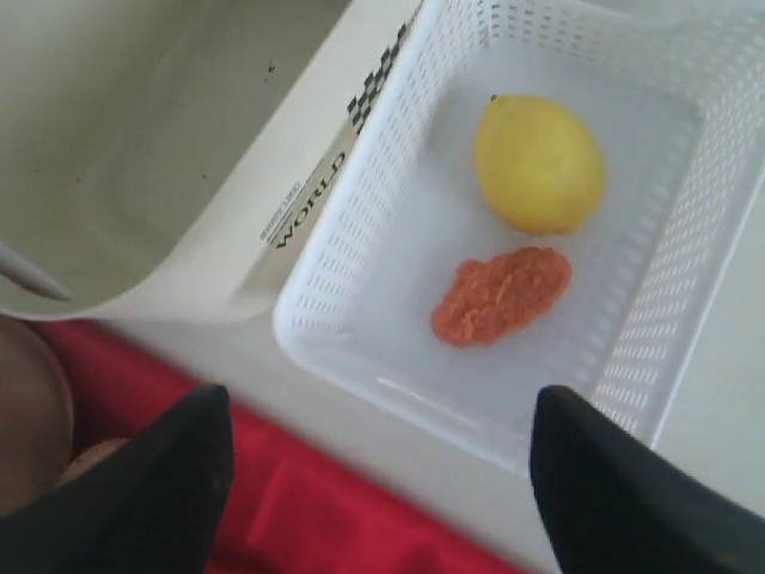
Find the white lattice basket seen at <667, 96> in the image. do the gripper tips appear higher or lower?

Lower

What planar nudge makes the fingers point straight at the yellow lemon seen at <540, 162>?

7.2 centimeters right; 2.4 centimeters up

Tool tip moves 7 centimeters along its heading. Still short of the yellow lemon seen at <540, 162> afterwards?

Yes

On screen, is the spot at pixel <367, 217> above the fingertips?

Yes

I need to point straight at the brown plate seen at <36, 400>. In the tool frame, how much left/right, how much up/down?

18.9 centimeters left; 11.2 centimeters down

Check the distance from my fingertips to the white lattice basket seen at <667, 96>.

26.7 centimeters

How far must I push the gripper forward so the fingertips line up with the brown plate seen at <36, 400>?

18.3 centimeters

